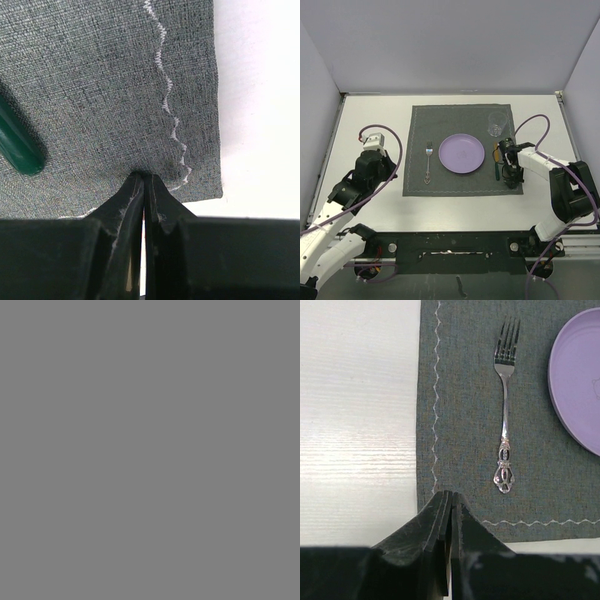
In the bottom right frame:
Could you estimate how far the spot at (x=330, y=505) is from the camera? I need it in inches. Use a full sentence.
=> The distance from the camera to the spot at (x=330, y=505) comes out to 11.3 inches.
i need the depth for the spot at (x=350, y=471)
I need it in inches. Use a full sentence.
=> The camera depth at the spot at (x=350, y=471) is 11.7 inches.
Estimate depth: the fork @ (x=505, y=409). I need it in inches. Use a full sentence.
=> The z-distance from the camera to the fork @ (x=505, y=409) is 13.5 inches.
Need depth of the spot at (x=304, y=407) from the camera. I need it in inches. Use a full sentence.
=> Seen from the camera, the spot at (x=304, y=407) lies at a depth of 11.7 inches.
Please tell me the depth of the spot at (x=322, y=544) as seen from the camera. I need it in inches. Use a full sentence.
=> From where the picture was taken, the spot at (x=322, y=544) is about 11.0 inches away.
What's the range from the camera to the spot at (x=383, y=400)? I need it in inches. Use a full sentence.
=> The range from the camera to the spot at (x=383, y=400) is 12.4 inches.
